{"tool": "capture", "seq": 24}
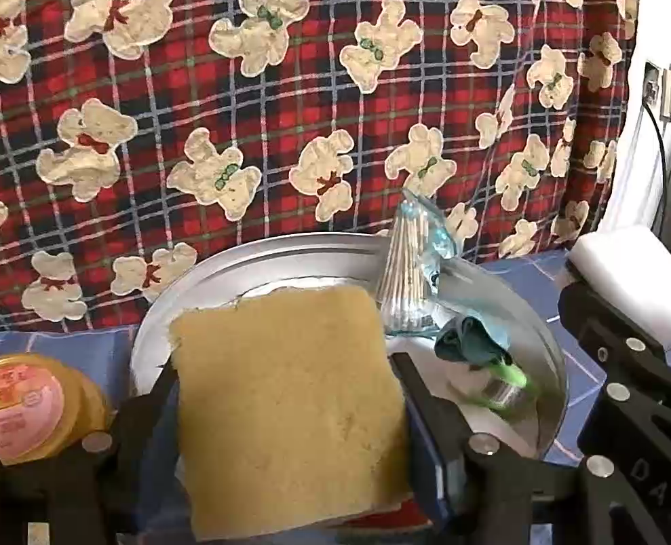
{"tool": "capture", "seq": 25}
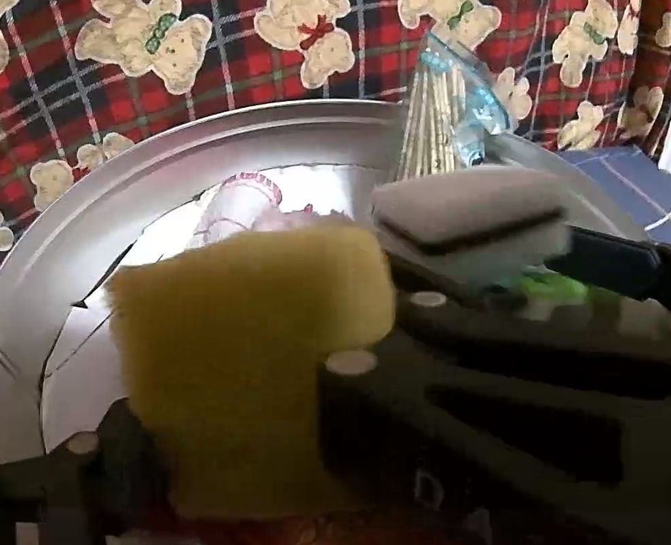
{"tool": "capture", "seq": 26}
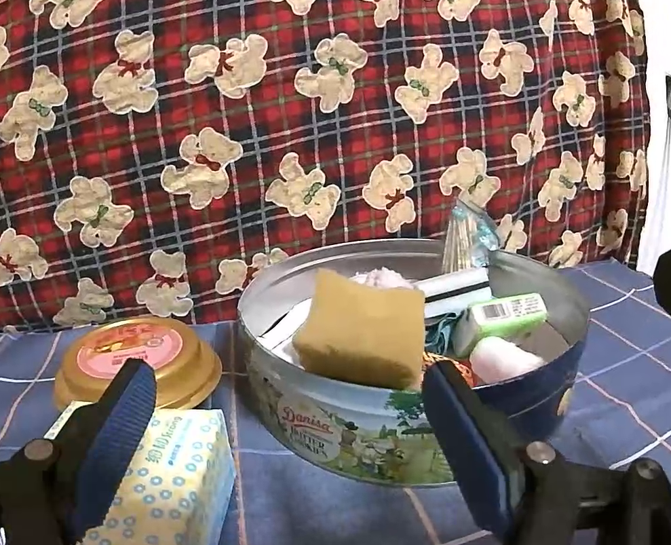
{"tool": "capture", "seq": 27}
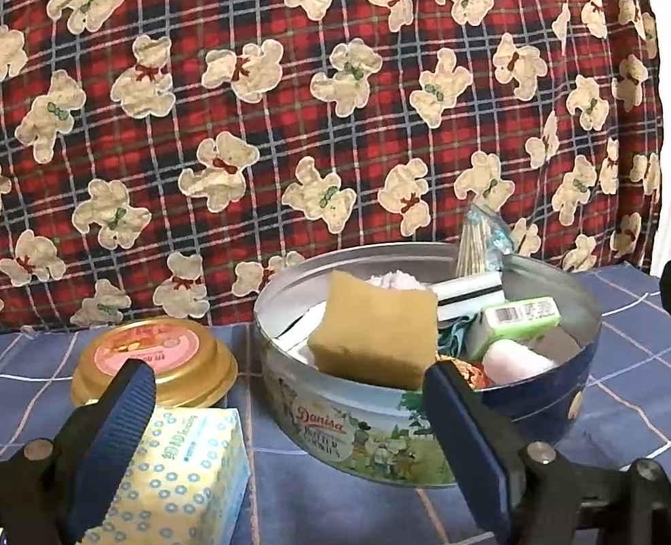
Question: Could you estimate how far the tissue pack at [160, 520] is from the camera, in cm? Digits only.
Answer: 12.8

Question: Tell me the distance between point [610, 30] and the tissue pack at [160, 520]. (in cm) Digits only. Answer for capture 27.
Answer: 68.9

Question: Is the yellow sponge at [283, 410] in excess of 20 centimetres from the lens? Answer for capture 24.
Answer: nope

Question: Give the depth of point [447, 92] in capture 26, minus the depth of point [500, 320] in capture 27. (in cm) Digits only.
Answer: 10.8

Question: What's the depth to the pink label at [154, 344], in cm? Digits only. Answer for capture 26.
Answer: 26.2

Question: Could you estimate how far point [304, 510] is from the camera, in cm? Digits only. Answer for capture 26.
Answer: 19.5

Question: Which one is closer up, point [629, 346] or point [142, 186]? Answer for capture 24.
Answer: point [629, 346]

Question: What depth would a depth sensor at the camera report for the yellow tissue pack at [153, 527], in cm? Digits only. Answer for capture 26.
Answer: 12.2

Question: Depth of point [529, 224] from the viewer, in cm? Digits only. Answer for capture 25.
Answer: 12.3

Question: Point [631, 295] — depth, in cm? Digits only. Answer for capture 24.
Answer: 12.1

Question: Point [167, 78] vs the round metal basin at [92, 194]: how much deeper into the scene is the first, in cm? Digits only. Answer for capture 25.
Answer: 2.8

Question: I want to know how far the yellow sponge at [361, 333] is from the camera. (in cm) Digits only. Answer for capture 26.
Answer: 18.6

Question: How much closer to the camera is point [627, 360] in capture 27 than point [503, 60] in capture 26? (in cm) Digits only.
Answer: 9.3

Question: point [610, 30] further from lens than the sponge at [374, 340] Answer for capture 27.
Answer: yep

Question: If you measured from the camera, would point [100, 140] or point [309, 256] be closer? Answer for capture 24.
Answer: point [100, 140]

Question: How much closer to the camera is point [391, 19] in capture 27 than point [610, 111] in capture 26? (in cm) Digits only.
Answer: 11.4

